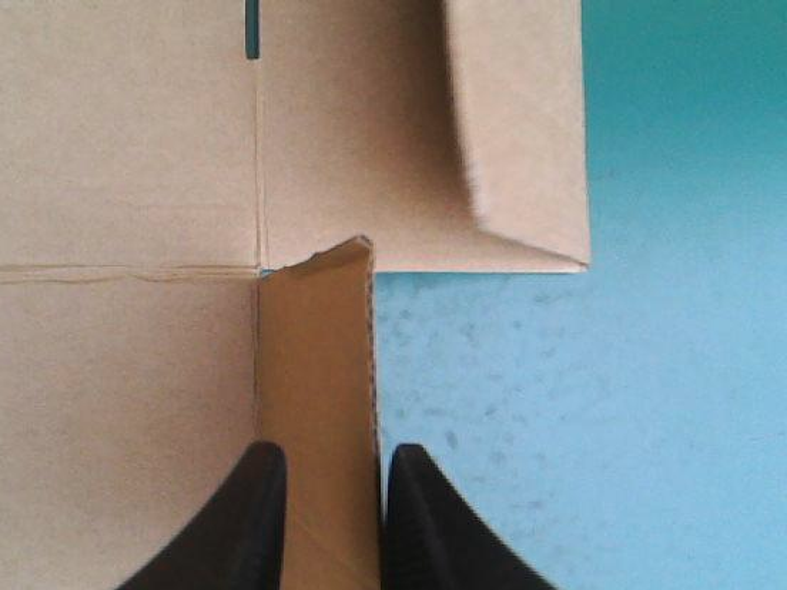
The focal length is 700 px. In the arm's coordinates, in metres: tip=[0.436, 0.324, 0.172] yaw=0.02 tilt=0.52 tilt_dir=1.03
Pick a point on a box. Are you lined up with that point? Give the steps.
Box: pixel (94, 177)
Where the gripper would land: (252, 444)
Error right in the picture ≈ -0.045 m
Error up in the picture ≈ 0.070 m
Picture right, in the arm's axes = (cos(yaw), sin(yaw)) = (cos(0.02), sin(0.02)) = (1.000, 0.020)
Picture up, in the arm's axes = (-sin(yaw), cos(yaw)) = (-0.020, 1.000)
Move = error right · picture right + error up · picture up = -0.045 · (1.000, 0.020) + 0.070 · (-0.020, 1.000) = (-0.046, 0.069) m
Target = tip + move = (0.436, 0.324) + (-0.046, 0.069) = (0.390, 0.393) m
Distance to move = √((-0.046)² + 0.069²) = 0.083 m
Lined up (within 0.02 m)? 0.083 ≥ 0.02, so no
